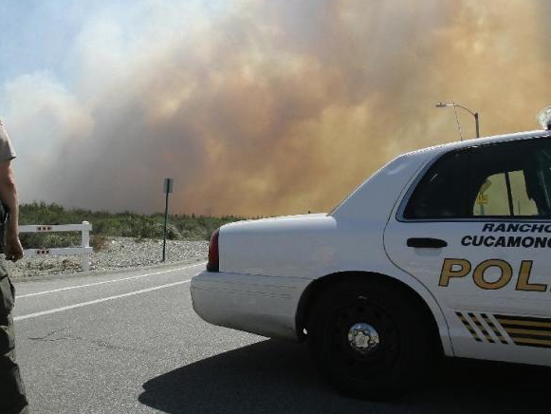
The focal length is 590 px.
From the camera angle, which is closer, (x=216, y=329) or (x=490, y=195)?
(x=490, y=195)

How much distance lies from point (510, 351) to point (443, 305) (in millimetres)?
401

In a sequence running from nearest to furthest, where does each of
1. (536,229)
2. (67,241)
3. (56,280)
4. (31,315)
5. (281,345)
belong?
(536,229) < (281,345) < (31,315) < (56,280) < (67,241)

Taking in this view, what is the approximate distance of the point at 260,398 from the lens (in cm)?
358

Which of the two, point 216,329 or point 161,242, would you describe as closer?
point 216,329

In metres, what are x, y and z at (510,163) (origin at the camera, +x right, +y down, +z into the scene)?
(1.34, -0.25, 3.50)

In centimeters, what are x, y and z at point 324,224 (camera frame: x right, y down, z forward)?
(30, 11, 369)

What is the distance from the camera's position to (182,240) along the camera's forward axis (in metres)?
30.1

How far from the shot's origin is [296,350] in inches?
186

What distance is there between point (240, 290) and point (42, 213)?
2931 centimetres

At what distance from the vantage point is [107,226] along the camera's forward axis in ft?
99.2

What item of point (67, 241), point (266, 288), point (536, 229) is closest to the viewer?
point (536, 229)

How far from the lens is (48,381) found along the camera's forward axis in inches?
154

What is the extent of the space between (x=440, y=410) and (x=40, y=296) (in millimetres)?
6801

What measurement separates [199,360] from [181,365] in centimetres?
19

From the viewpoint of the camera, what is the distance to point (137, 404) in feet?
11.3

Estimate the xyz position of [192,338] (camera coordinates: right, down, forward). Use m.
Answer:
(-0.74, 1.18, 5.24)

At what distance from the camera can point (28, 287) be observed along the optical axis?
33.1 ft

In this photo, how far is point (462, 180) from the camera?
353cm

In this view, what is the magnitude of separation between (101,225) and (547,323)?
2870 cm

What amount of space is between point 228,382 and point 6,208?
1.85 meters

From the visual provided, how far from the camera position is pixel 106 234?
28714 mm

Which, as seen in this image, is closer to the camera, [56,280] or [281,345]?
[281,345]
